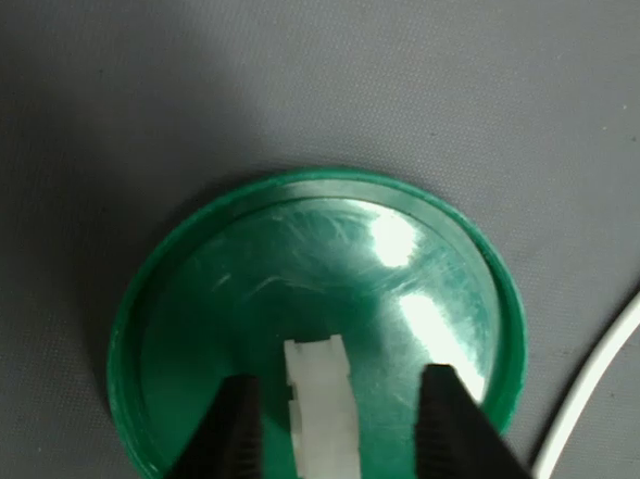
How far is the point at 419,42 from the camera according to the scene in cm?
11.8

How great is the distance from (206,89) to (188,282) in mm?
36

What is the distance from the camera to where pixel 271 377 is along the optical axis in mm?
129

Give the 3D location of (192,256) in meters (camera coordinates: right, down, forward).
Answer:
(-0.024, 0.003, 0.124)

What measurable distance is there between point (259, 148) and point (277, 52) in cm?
1.7

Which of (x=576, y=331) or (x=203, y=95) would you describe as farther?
(x=576, y=331)

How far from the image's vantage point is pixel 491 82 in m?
0.12

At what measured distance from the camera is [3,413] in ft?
0.42

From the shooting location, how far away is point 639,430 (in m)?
0.15

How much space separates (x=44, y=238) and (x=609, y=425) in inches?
4.91

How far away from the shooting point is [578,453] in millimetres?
149

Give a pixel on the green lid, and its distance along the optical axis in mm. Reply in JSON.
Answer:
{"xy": [298, 260], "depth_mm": 125}

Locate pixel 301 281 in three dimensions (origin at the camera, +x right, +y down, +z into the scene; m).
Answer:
(-0.004, 0.008, 0.126)

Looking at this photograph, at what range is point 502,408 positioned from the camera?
141mm

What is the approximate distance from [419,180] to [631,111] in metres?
0.04

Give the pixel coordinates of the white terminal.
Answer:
[323,414]

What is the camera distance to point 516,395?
140 mm
